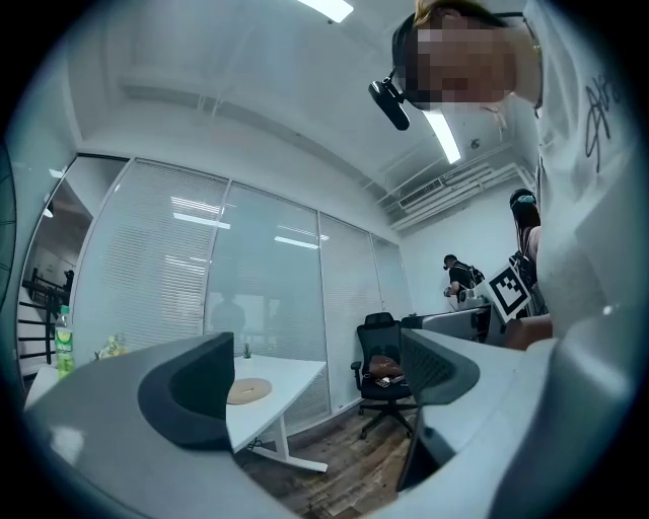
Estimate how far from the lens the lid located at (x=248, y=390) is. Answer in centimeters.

Approx. 41.8 cm

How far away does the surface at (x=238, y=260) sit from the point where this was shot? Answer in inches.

Approx. 45.4 in

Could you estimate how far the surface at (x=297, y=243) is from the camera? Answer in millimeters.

Approx. 1583 mm

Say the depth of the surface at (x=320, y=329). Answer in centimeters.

Approx. 142.0 cm

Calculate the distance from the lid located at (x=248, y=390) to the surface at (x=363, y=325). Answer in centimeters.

Approx. 146.8 cm

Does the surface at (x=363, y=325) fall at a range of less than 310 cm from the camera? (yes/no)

Yes

